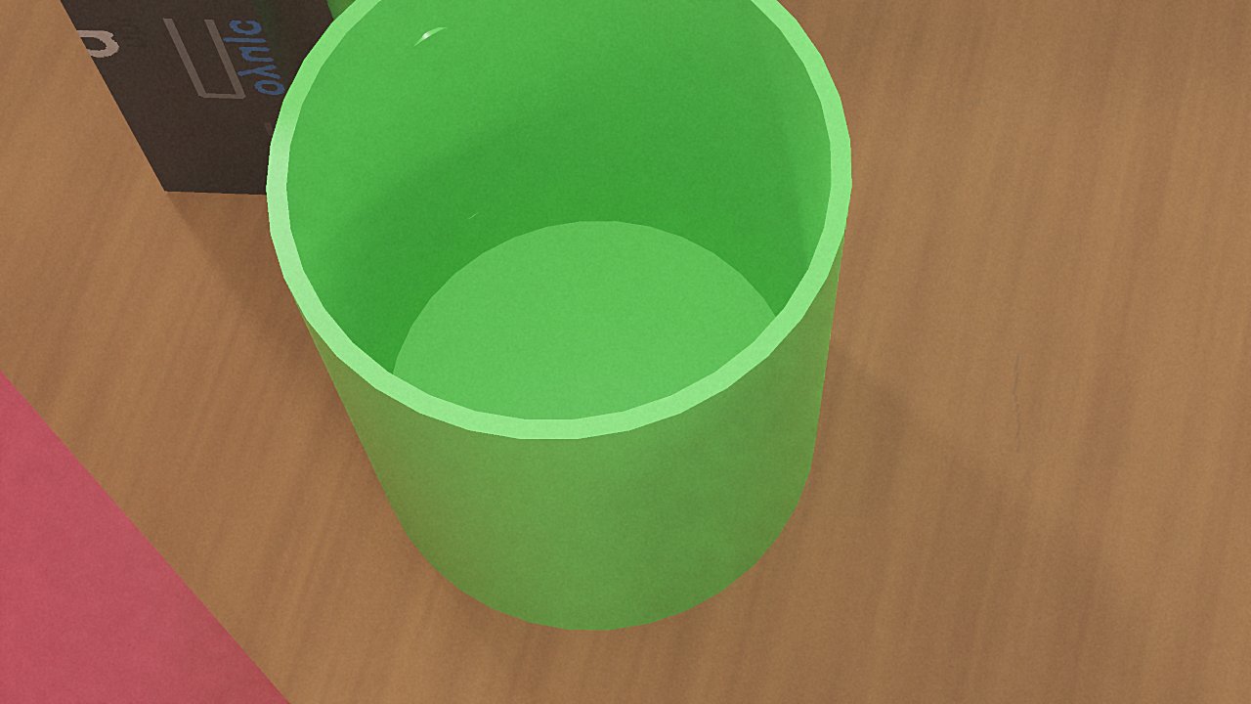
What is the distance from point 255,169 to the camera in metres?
0.401

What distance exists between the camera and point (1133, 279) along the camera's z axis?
1.301ft

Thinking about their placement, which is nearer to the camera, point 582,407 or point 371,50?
point 371,50

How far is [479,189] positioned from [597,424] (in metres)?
0.110

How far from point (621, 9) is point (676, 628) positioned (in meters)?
0.118

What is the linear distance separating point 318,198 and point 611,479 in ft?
0.224

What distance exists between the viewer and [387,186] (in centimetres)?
34.9

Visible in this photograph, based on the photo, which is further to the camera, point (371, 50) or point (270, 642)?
point (270, 642)

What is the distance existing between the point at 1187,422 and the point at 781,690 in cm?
9.6

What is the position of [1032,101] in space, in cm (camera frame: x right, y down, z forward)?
(8.5, -5.3, 41.3)

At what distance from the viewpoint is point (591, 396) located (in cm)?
38.7

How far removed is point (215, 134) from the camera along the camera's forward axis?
388mm

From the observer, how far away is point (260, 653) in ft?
1.225

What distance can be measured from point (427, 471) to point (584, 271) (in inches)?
3.89

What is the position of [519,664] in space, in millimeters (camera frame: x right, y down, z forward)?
(-20, 59, 371)

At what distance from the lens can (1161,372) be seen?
1.275 ft

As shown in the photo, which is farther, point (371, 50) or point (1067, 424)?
point (1067, 424)

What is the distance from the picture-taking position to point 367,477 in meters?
0.386

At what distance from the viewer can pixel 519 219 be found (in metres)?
0.395

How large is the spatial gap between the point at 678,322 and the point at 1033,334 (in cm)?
7.1

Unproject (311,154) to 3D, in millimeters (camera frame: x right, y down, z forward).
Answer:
(-49, -31, 310)
